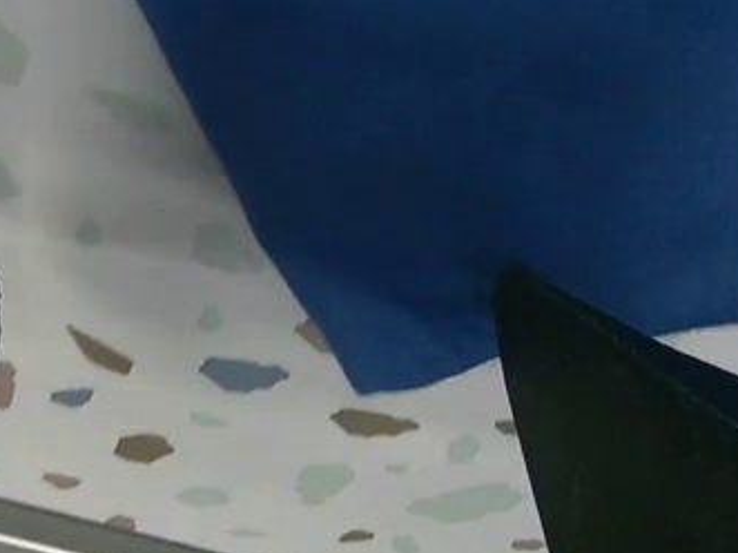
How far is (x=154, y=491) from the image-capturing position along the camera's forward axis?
0.229m

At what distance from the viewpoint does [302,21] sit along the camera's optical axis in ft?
0.394

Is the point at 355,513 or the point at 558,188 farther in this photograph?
the point at 355,513

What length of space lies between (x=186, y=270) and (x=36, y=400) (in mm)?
63

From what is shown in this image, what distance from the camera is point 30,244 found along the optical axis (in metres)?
0.161

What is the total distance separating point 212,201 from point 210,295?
0.99 inches

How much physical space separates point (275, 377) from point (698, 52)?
0.351 feet

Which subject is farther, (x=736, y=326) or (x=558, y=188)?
(x=736, y=326)

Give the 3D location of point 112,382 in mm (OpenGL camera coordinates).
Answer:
(-57, -24, -193)

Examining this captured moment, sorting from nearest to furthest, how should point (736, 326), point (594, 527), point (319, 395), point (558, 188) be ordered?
point (594, 527)
point (558, 188)
point (736, 326)
point (319, 395)

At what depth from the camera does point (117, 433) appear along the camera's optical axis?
209 mm

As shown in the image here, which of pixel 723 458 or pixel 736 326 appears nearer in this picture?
pixel 723 458

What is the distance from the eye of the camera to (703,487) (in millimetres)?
89

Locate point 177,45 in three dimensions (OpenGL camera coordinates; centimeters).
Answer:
(-2.8, 3.4, -12.4)

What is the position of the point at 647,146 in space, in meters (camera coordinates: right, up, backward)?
(0.041, 0.020, -0.135)

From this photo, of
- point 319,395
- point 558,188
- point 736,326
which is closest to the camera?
point 558,188

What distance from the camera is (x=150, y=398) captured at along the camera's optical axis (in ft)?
0.647

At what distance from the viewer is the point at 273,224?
0.151m

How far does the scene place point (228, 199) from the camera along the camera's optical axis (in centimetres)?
15.1

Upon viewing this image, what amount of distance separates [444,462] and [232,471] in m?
0.052

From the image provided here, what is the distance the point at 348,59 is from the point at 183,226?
1.94 inches

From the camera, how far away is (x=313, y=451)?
211mm

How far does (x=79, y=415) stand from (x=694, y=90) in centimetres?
15.0
